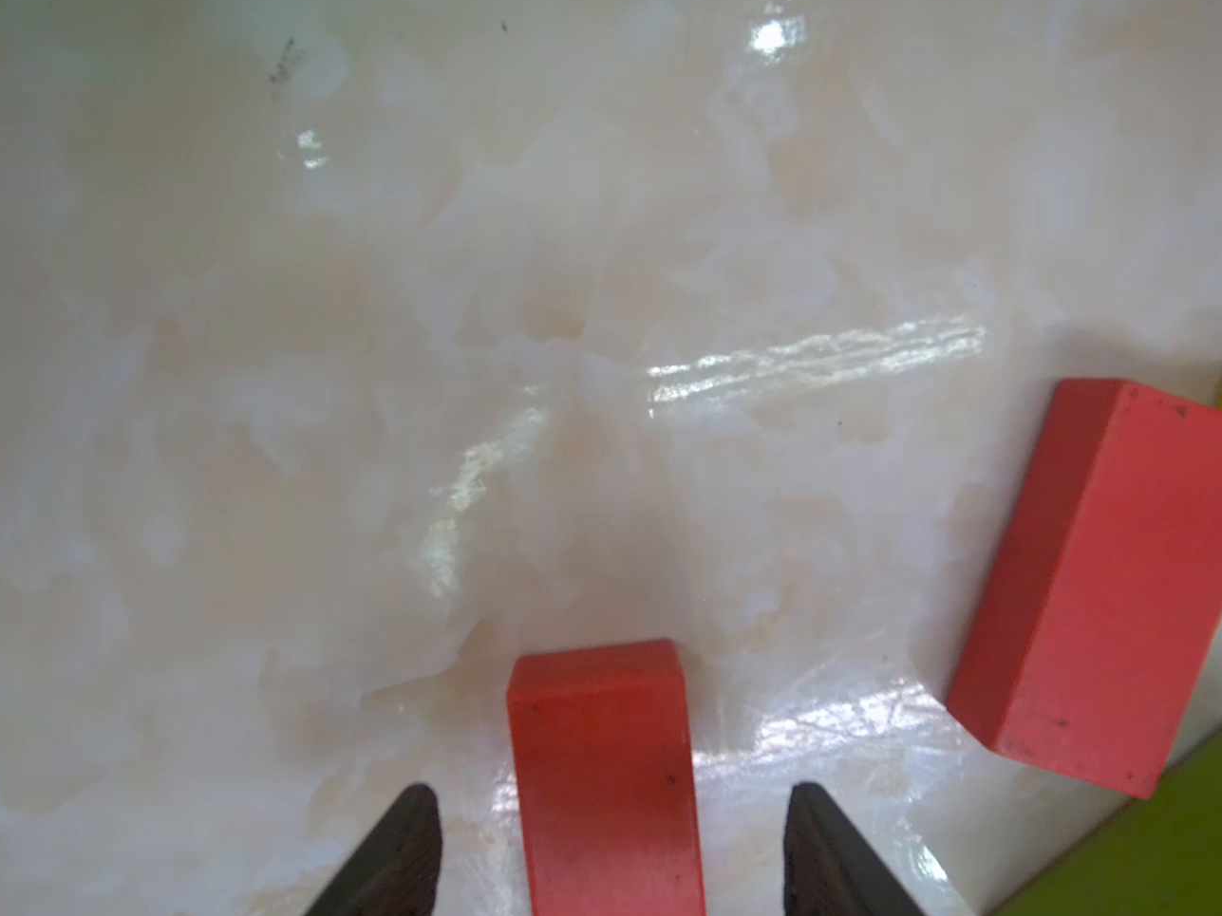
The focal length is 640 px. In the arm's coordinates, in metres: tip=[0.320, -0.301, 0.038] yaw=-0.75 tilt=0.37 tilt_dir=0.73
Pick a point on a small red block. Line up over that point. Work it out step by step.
Small red block: at (607, 832)
Spot straight below the gripper: (617, 773)
Error right in the picture ≈ -0.002 m
Error up in the picture ≈ -0.010 m
Picture right, in the arm's axes = (cos(yaw), sin(yaw)) = (cos(-0.75), sin(-0.75)) = (0.732, -0.682)
Picture up, in the arm's axes = (-sin(yaw), cos(yaw)) = (0.682, 0.732)
Move = error right * picture right + error up * picture up = -0.002 * (0.732, -0.682) + (-0.010) * (0.682, 0.732) = (-0.008, -0.006) m
Goal = tip + move = (0.320, -0.301) + (-0.008, -0.006) = (0.312, -0.307) m
Length of the move = sqrt((-0.008)^2 + (-0.006)^2) = 0.010 m
Lined up to begin with (within 0.02 m)? 0.010 < 0.02, so yes
